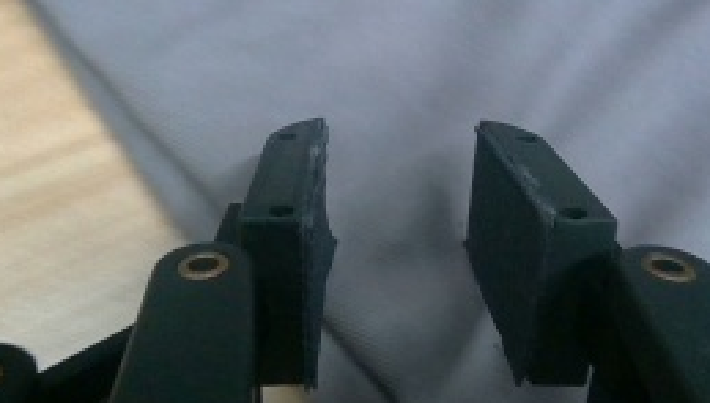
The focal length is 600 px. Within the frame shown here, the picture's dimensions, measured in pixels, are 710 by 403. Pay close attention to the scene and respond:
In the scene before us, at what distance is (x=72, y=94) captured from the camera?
0.422ft

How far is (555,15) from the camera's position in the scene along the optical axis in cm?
13.0

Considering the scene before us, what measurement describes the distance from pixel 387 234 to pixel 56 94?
8.2 centimetres

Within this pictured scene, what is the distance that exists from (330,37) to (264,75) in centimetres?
1.7

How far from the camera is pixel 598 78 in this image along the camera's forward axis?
0.120 meters

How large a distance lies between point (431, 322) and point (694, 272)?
3.9 centimetres

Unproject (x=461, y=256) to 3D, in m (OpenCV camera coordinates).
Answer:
(0.018, 0.009, 0.100)

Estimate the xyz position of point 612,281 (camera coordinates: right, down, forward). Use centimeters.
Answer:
(3.0, 0.9, 7.1)

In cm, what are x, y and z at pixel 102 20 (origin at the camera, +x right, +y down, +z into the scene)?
(-6.0, -4.3, 13.8)

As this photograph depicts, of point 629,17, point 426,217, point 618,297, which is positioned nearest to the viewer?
point 618,297

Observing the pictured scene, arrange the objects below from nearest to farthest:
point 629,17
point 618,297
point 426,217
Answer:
point 618,297
point 426,217
point 629,17

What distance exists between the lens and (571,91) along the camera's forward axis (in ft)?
0.386

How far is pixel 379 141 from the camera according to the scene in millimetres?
110

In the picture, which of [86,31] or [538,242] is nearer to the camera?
[538,242]

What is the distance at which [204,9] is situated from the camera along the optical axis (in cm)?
14.1

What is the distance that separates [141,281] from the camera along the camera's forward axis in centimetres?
11.1

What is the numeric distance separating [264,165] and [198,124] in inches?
1.81

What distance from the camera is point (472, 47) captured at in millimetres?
123

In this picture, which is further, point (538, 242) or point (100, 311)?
point (100, 311)

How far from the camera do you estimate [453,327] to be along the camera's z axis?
0.094 metres

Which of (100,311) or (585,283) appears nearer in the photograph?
(585,283)

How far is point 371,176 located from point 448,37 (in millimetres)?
40

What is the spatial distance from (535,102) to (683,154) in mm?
28
